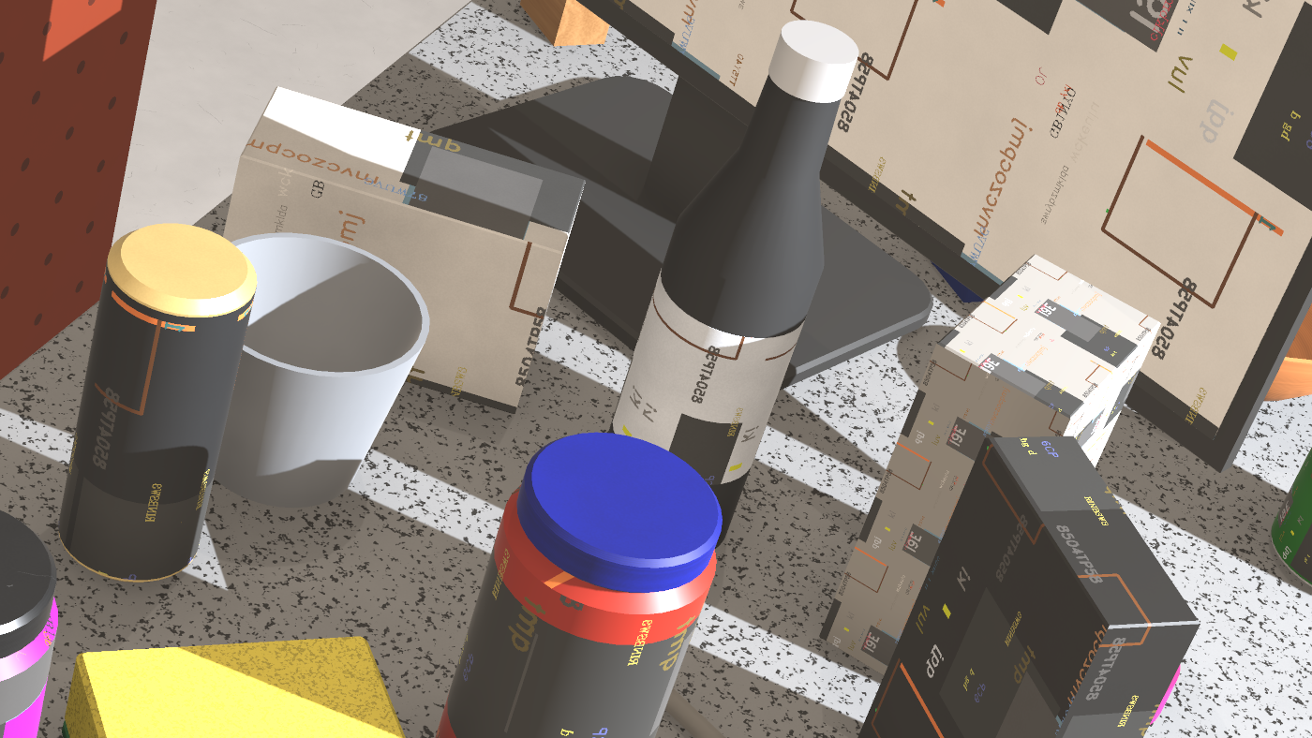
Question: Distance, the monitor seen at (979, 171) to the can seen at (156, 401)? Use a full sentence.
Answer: The distance from the monitor seen at (979, 171) to the can seen at (156, 401) is 15.2 inches.

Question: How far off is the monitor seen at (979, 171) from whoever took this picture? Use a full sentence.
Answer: The camera sees the monitor seen at (979, 171) at a depth of 47.5 inches.

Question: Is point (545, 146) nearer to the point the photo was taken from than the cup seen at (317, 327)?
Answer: no

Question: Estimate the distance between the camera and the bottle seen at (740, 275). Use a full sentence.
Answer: The depth of the bottle seen at (740, 275) is 42.4 inches.

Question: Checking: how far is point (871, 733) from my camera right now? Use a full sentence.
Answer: From the lens, point (871, 733) is about 42.2 inches away.

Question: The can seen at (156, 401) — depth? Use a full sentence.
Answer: The picture puts the can seen at (156, 401) at a depth of 39.6 inches.

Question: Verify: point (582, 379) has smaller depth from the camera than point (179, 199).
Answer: yes

